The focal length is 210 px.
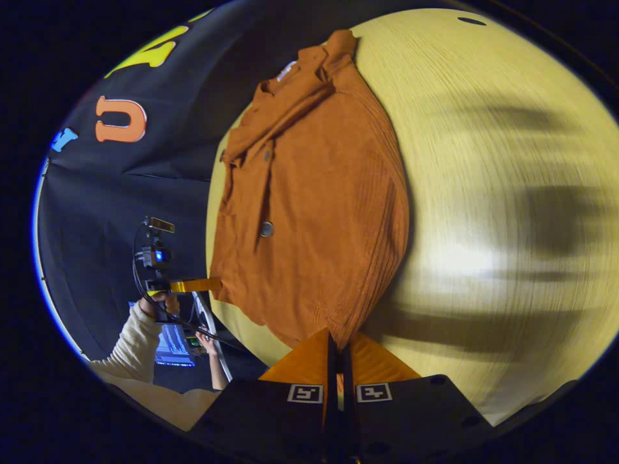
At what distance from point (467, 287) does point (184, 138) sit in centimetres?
91.2

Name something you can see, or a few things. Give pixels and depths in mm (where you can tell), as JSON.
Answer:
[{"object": "garment", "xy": [318, 212], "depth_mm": 199}, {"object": "table", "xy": [505, 193], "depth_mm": 79}, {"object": "lit screen", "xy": [173, 338]}]

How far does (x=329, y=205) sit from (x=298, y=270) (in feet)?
0.27

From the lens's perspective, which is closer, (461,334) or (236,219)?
(461,334)

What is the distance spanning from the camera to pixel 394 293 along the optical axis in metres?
0.14

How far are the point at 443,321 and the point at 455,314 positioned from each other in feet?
0.04

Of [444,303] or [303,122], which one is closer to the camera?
[444,303]

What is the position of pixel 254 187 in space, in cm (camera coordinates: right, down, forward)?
(-8.9, -7.9, 31.6)

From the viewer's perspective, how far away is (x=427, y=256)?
0.397 feet

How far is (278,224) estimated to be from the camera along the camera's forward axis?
10.03 inches

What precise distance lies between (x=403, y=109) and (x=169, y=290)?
63.1 cm

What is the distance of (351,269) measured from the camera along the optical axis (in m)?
0.15

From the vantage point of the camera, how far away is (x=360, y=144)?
16.6cm

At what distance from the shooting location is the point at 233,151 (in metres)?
0.38

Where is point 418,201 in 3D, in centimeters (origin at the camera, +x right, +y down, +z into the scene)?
(7.5, -2.5, 12.9)

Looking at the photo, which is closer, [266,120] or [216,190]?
[266,120]

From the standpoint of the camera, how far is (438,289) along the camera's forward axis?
0.11m

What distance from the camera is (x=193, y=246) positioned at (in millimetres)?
1128
